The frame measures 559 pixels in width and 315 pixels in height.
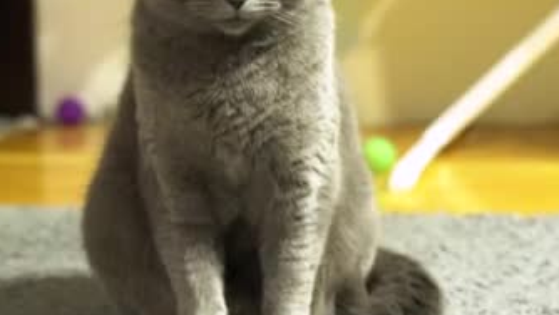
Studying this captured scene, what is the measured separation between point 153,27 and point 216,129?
0.44ft

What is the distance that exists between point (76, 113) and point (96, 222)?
4.88 ft

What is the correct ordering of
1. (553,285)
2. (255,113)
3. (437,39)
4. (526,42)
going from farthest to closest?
(437,39) > (526,42) > (553,285) > (255,113)

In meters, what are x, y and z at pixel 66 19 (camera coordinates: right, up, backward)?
(-0.57, 0.37, -2.66)

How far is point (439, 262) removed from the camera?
1.49 metres

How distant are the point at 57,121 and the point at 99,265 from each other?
5.06 ft

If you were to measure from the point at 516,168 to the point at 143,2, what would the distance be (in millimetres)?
1213

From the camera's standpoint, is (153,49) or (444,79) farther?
(444,79)

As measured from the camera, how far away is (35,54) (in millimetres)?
2677

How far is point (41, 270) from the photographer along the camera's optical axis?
1.49 meters

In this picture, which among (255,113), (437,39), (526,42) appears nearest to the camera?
(255,113)

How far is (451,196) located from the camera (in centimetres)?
190

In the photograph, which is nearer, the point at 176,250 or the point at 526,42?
the point at 176,250

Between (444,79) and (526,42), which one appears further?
(444,79)

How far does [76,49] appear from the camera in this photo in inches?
105

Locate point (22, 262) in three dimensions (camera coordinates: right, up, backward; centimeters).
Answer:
(-39, -16, -153)

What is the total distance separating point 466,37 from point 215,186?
1.59 metres

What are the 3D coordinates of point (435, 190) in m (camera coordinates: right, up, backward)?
(0.30, -0.06, -1.96)

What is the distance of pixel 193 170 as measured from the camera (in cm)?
108

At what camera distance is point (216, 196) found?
1096 millimetres

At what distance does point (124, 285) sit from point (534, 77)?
1633mm

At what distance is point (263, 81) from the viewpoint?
1.06 meters

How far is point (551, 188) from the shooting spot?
1945 mm
